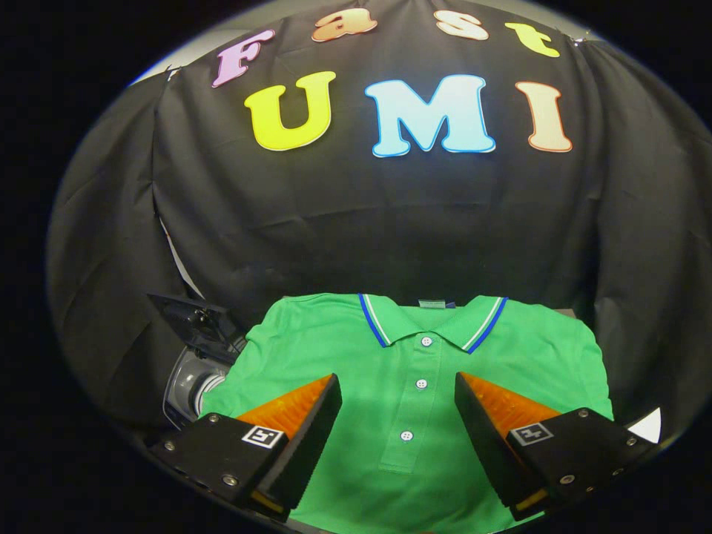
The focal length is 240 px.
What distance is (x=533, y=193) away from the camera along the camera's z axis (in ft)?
1.787

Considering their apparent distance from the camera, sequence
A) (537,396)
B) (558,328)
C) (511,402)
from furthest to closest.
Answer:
(558,328) > (537,396) > (511,402)

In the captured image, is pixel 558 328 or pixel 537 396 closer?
pixel 537 396

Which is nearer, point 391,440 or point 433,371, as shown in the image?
point 391,440

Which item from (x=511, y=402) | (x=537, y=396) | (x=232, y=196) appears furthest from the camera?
(x=232, y=196)

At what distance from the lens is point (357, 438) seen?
0.140 metres

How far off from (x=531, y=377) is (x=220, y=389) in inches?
11.90

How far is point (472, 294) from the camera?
828mm

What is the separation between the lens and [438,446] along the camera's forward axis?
11.9 cm

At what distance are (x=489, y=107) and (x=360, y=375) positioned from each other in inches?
29.63

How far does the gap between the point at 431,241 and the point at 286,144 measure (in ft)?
2.008

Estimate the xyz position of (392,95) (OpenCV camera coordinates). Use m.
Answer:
(0.070, -0.571, 0.526)

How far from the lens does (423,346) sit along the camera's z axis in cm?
20.0

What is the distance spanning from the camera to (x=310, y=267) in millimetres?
904

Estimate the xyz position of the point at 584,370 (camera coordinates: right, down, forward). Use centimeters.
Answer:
(19.2, 10.4, 11.9)

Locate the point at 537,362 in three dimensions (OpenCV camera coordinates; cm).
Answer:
(15.1, 9.5, 15.0)

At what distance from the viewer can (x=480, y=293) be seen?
2.676 ft

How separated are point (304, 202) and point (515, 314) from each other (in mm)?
734

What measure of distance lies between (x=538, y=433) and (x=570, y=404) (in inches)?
5.04

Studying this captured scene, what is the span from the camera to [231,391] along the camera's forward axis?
0.649 ft

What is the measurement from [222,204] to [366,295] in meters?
0.793

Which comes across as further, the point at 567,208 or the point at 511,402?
the point at 567,208

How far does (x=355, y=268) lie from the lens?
88.0 cm
